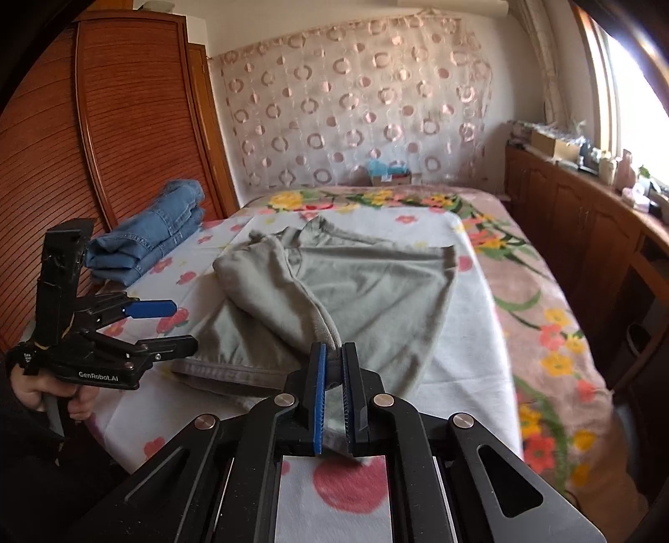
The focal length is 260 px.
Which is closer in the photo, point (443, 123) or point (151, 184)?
point (151, 184)

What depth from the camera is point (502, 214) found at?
1095 mm

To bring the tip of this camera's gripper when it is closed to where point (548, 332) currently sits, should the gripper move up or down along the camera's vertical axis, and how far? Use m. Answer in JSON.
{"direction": "down", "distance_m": 0.053}

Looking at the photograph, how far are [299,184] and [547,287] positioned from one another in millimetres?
2166

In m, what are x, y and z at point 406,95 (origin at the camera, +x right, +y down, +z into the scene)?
(0.598, -1.533, 1.635)

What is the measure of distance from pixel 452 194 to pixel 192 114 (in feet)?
4.825

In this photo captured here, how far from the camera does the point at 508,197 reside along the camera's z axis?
172.3 cm

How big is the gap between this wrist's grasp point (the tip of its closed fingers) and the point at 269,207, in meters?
1.380

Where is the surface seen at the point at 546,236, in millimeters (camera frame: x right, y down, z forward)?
(1370, -351, 1275)

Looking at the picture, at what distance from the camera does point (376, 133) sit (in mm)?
1895

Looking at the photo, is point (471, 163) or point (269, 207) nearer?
point (269, 207)

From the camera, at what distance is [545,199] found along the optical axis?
121.6cm

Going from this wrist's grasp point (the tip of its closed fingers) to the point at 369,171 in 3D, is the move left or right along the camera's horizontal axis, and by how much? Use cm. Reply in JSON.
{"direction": "right", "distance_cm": 32.0}

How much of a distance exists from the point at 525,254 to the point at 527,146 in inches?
52.87

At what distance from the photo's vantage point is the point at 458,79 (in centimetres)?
141.5

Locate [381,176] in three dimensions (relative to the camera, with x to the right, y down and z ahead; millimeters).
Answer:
(401, -890, 1928)

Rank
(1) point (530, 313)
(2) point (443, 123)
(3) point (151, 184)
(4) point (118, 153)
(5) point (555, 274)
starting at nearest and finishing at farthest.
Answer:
(1) point (530, 313)
(4) point (118, 153)
(3) point (151, 184)
(5) point (555, 274)
(2) point (443, 123)

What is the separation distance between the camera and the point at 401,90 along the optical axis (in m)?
1.614

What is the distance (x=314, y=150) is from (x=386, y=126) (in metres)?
0.646

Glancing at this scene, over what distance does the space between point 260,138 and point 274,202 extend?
1.142 metres

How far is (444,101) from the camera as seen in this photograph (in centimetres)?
157.0

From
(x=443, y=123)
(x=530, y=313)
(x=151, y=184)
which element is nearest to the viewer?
(x=530, y=313)

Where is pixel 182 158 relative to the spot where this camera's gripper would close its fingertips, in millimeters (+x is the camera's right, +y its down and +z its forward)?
(-711, -680, 913)

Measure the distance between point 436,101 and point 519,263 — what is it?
5.556 ft

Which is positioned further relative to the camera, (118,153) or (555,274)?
(555,274)

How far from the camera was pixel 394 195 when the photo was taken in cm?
136.9

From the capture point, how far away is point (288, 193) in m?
1.558
